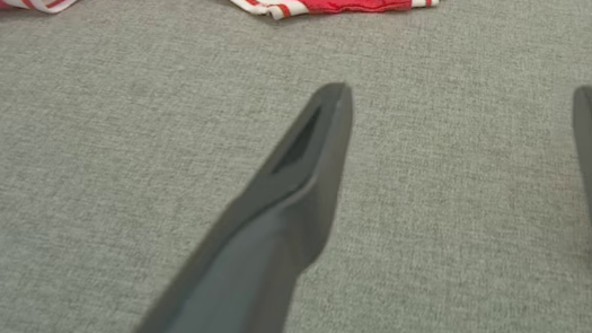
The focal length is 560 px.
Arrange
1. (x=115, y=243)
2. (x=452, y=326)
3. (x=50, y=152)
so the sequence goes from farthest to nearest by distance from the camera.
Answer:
1. (x=50, y=152)
2. (x=115, y=243)
3. (x=452, y=326)

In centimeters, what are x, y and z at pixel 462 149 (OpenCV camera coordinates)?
(6.8, -0.6, 22.1)

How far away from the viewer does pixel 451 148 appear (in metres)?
0.221

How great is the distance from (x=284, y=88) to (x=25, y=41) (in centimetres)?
12.2

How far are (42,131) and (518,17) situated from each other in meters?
0.224

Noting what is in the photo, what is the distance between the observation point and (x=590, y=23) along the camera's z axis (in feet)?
0.880

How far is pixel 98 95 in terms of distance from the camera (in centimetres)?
25.4

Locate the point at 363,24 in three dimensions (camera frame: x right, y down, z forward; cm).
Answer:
(3.3, -7.1, 27.2)

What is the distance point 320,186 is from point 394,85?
0.548 ft

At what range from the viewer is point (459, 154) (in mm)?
220

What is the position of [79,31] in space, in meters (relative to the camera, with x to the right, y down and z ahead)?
(-0.099, -0.064, 0.281)

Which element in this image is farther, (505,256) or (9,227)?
(9,227)

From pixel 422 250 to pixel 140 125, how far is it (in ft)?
0.402

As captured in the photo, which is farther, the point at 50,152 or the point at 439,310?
the point at 50,152

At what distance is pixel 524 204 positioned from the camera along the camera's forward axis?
0.667 ft

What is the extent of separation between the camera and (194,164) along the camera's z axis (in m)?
0.228

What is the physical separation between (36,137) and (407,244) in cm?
14.9

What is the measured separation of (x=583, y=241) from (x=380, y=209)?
3.03 inches

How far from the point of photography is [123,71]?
0.262 m

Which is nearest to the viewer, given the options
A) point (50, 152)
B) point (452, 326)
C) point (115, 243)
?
point (452, 326)

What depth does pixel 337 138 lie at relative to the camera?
0.096 meters

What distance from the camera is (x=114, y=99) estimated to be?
0.252 meters

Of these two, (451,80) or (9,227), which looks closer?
(9,227)
